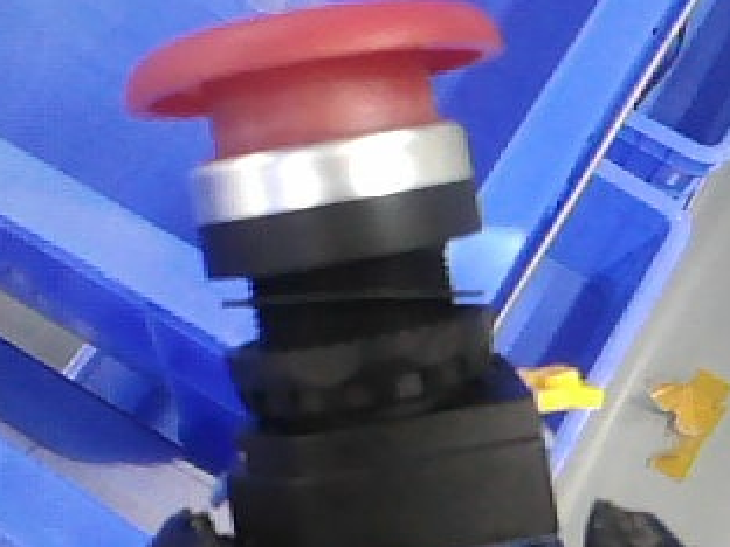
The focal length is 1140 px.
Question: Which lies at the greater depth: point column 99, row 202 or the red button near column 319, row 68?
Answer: point column 99, row 202

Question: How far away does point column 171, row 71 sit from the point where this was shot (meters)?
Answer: 0.117 m

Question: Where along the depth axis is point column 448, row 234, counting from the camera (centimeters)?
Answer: 12.1 cm

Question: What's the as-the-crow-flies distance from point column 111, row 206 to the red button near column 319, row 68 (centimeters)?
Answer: 14.3 cm

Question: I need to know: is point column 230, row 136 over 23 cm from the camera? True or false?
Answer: false

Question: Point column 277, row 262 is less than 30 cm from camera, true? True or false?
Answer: true

